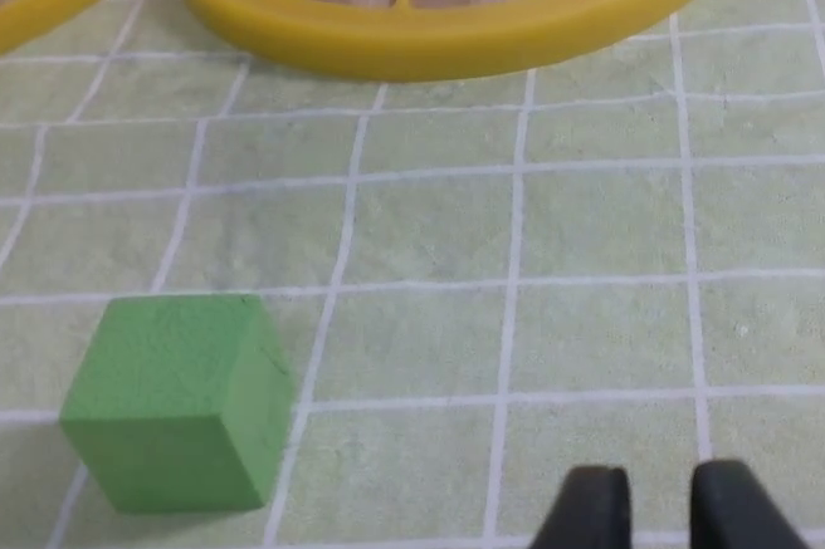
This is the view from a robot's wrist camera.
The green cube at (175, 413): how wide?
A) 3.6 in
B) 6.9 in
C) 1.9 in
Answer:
C
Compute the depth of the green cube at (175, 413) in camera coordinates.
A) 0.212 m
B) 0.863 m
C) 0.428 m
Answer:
A
